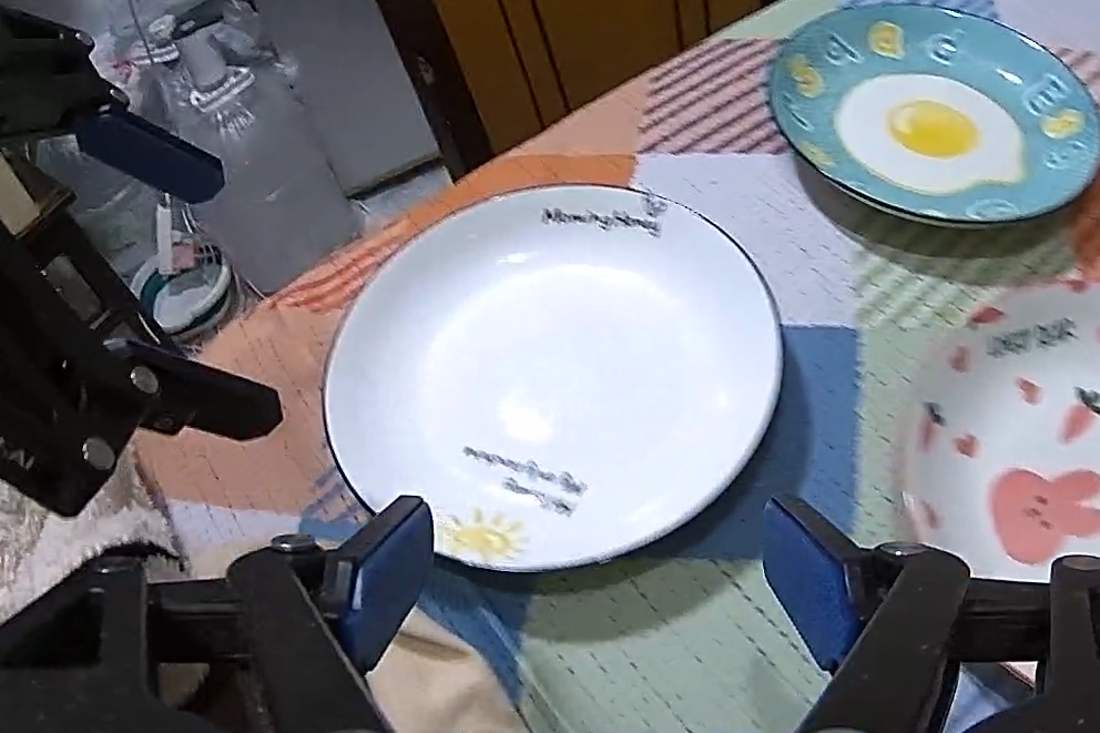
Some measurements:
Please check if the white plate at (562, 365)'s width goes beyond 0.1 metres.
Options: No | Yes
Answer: Yes
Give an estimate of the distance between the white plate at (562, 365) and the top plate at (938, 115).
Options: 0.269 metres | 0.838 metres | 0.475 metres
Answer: 0.269 metres
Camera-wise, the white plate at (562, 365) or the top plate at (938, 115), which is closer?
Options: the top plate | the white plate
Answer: the white plate
